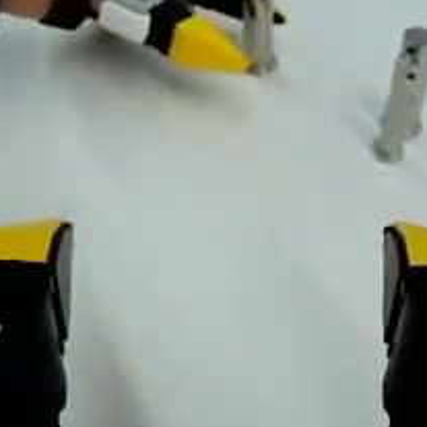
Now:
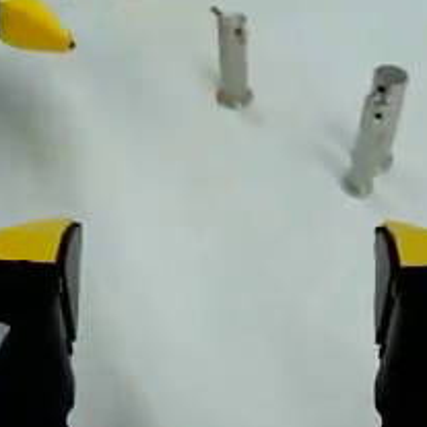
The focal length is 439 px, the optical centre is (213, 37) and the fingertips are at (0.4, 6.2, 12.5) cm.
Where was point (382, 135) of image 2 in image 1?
[412, 99]
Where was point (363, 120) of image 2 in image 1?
[394, 82]
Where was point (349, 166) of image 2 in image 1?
[378, 131]
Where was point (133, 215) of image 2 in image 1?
[144, 192]
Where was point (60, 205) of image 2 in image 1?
[78, 182]
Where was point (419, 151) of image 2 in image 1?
out of view
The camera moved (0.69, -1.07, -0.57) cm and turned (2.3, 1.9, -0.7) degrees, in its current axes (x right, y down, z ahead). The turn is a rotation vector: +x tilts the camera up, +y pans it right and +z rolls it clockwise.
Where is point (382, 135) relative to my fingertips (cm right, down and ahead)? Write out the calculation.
Same point in image 1: (412, 99)
Lens distortion: too large to triangulate
Depth: about 20.6 cm
Right of the camera: about 8.5 cm
Down from the camera: about 4.9 cm
Offset = (right, down, depth) - fingertips = (8.5, 4.9, 20.6) - (0.4, 6.2, 12.5) = (8.1, -1.3, 8.1) cm
Between the fingers? no
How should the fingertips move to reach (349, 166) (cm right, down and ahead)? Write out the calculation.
Same point in image 1: (378, 131)
Lens distortion: too large to triangulate
Depth: about 24.5 cm
Right of the camera: about 8.1 cm
Down from the camera: about 7.6 cm
Offset = (right, down, depth) - fingertips = (8.1, 7.6, 24.5) - (0.4, 6.2, 12.5) = (7.7, 1.4, 12.0) cm
Between the fingers? no
